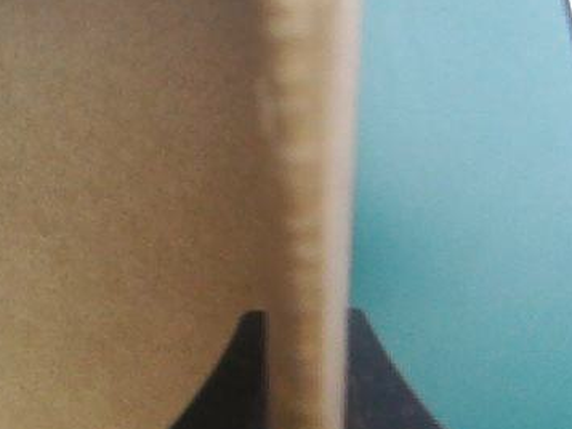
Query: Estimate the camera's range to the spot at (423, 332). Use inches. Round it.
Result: 9 in
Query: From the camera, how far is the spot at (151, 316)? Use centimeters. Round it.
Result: 17 cm
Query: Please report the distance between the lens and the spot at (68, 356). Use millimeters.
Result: 177 mm
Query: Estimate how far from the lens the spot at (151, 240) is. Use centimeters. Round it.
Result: 17 cm
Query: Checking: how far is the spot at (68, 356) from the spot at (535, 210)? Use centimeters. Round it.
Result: 13 cm
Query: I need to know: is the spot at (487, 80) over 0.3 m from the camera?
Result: no
